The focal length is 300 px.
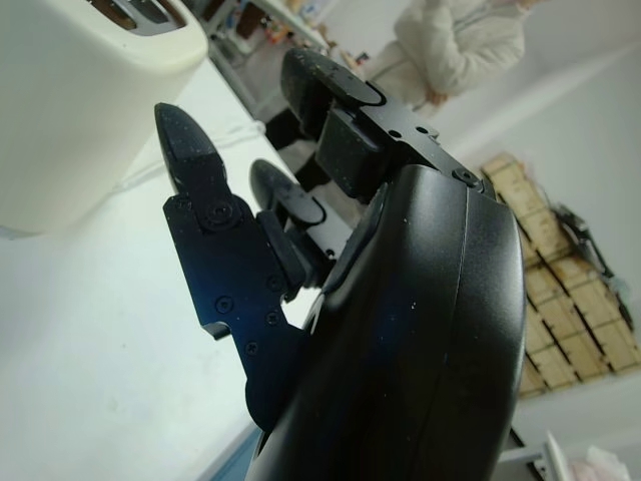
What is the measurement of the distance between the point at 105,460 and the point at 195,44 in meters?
0.262

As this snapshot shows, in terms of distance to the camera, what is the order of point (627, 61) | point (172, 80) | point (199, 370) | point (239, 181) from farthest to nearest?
point (627, 61) → point (239, 181) → point (199, 370) → point (172, 80)

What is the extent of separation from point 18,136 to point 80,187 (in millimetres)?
48

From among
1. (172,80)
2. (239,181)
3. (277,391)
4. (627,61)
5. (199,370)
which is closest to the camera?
(277,391)

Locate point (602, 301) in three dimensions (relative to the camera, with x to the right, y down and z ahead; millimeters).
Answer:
(2657, 588, 2709)

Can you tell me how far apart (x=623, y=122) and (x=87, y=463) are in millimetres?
4126

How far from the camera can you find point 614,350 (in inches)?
107.37

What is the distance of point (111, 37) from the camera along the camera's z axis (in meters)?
0.126

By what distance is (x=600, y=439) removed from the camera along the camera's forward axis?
285.0 cm

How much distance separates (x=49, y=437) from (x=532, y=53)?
413.8 centimetres

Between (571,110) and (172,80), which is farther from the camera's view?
(571,110)

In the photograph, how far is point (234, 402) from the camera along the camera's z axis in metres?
0.270

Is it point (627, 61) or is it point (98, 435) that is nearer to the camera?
point (98, 435)

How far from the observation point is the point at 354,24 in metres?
3.342

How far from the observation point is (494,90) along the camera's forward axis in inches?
123.06

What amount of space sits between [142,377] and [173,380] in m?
0.025

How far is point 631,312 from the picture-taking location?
2.845 metres

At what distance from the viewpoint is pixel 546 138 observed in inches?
116.47

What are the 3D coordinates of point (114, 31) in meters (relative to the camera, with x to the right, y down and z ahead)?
(-0.086, -0.089, 0.129)

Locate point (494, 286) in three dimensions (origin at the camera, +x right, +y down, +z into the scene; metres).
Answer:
(0.035, 0.010, 0.058)

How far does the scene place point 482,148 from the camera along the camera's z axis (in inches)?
125.15

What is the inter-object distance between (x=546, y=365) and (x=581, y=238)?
4.236ft

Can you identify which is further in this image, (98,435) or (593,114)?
(593,114)
